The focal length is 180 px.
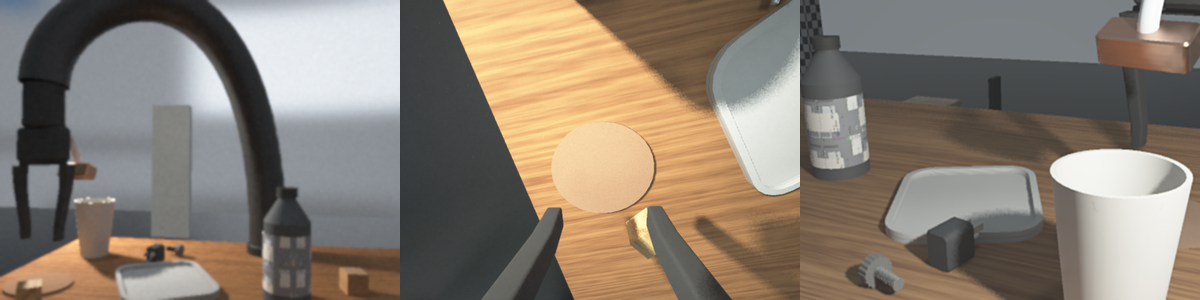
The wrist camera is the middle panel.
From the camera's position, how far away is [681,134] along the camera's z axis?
0.546ft

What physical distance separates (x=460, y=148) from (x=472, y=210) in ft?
1.144

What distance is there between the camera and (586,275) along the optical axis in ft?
0.785

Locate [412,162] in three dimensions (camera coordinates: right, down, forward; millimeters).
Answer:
(-845, 55, 835)

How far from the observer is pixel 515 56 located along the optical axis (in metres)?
0.142

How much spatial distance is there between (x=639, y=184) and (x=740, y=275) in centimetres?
22.3

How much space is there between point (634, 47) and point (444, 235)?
1348 mm

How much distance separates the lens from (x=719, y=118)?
15.6 cm

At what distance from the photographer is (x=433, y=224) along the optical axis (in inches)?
38.31

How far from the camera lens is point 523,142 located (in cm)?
16.9

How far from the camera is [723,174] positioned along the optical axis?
0.599 ft

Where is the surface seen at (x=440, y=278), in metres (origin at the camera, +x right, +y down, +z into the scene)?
(-0.991, 0.798, 1.132)

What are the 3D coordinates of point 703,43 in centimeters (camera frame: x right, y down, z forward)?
(8.1, -8.4, 13.9)

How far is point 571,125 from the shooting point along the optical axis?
0.163 m

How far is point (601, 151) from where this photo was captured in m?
0.168

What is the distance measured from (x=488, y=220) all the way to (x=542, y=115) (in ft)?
3.457

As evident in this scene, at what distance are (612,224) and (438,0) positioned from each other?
900 millimetres
